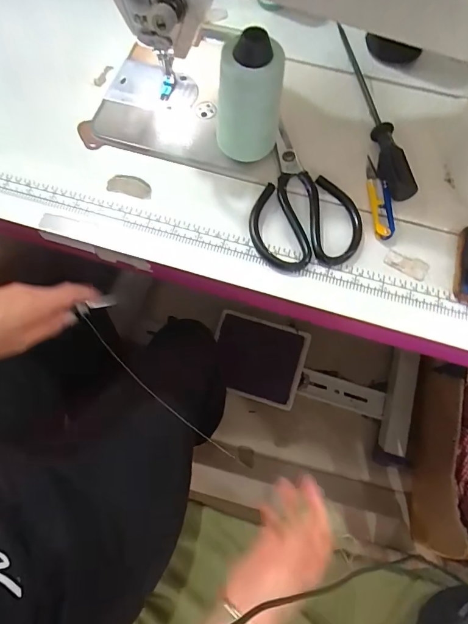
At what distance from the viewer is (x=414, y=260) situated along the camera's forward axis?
363mm

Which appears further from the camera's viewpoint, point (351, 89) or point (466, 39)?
point (351, 89)

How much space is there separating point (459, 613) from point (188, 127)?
0.663m

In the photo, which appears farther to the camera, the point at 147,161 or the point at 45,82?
the point at 45,82

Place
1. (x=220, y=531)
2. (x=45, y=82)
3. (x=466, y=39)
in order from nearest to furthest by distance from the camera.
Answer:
(x=466, y=39) → (x=220, y=531) → (x=45, y=82)

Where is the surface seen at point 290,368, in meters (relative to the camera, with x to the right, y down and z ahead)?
(0.142, 0.142, 0.988)

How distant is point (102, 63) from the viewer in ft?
1.597

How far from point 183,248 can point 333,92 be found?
0.275m

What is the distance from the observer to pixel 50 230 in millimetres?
376

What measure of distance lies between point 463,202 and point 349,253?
0.442ft

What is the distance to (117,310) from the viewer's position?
103.3 centimetres

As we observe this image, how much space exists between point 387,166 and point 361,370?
0.766 metres

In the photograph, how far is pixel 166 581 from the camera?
512mm

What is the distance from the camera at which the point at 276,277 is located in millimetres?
359

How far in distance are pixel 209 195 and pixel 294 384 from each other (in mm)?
698

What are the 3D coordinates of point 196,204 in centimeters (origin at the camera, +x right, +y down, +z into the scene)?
(-3.7, -10.6, 38.5)

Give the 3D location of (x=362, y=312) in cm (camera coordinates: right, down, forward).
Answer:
(11.5, 0.1, 35.0)

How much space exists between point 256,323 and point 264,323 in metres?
0.022

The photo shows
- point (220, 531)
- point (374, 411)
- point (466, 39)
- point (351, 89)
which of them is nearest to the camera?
point (466, 39)

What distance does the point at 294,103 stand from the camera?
39.9cm

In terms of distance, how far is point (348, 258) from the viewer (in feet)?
1.187

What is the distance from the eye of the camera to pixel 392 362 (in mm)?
1045
